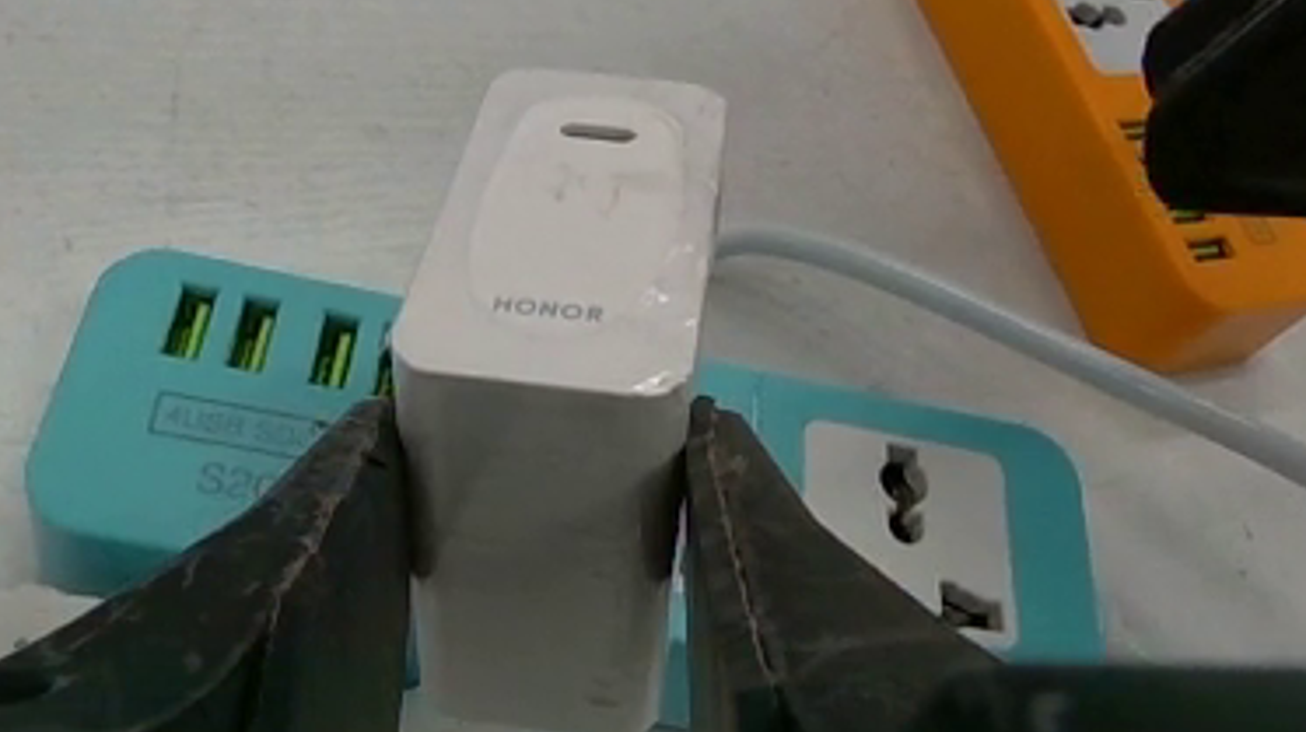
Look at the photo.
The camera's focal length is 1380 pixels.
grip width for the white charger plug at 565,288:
2.7 cm
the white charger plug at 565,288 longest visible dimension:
7.7 cm
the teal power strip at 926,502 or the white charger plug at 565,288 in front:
the white charger plug
